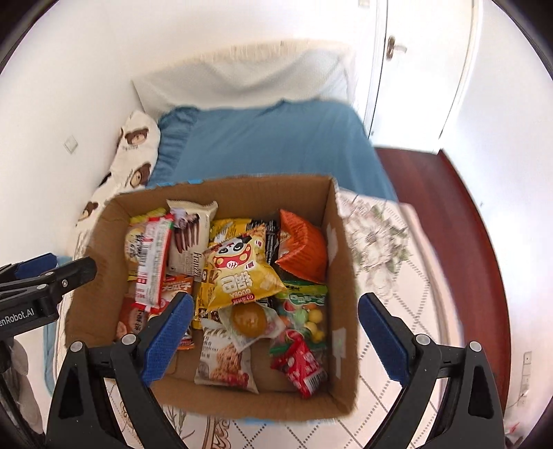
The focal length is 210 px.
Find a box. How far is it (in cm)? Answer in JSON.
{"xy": [310, 197], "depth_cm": 25.1}
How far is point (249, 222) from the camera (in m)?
0.273
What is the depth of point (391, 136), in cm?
147.0
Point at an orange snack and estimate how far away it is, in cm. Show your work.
Position in the image: (302, 248)
Endpoints: (300, 277), (304, 219)
Apparent size = √((304 - 300)² + (277 - 219)²) = 58 px
True size ≈ 6.7 cm
Distance from the camera = focal length × true size / apparent size = 210 × 6.7 / 58 = 24.3 cm
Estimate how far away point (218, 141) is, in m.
1.016
